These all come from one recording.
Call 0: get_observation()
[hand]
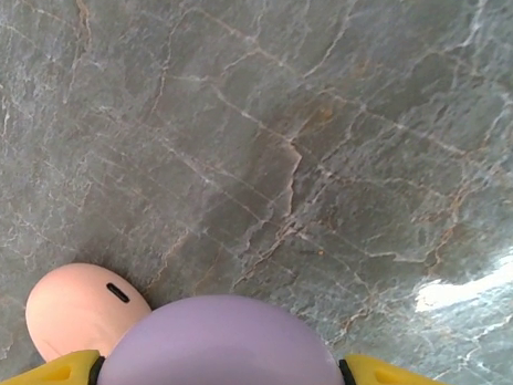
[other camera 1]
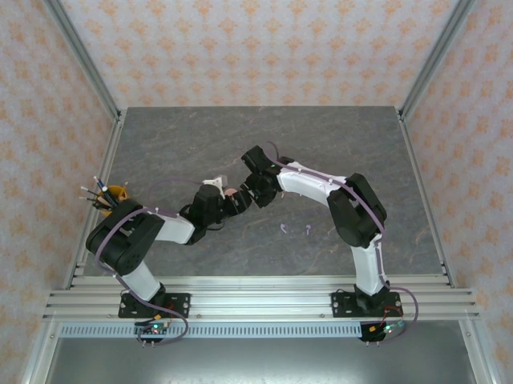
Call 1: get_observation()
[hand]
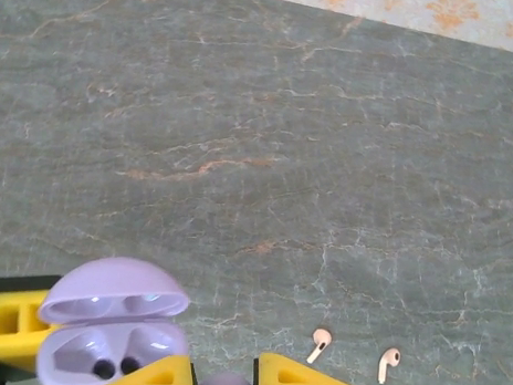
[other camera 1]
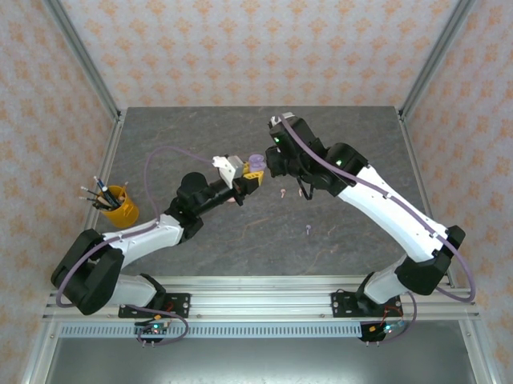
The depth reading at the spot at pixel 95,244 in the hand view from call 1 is 17.4 in.
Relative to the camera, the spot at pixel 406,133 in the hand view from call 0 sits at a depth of 3.6 in.
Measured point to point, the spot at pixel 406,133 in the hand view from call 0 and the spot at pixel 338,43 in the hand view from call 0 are 0.9 in apart.
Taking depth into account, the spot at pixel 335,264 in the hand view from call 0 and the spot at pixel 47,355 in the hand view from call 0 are 4.2 in apart.
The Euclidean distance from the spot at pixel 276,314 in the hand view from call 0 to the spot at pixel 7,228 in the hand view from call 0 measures 4.9 in.
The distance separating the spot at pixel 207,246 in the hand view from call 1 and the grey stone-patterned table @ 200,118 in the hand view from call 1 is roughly 6.3 in.
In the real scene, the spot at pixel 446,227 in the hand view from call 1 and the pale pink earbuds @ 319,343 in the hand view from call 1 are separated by 7.1 in, point to point.
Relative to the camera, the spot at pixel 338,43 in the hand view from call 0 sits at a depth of 3.5 in.
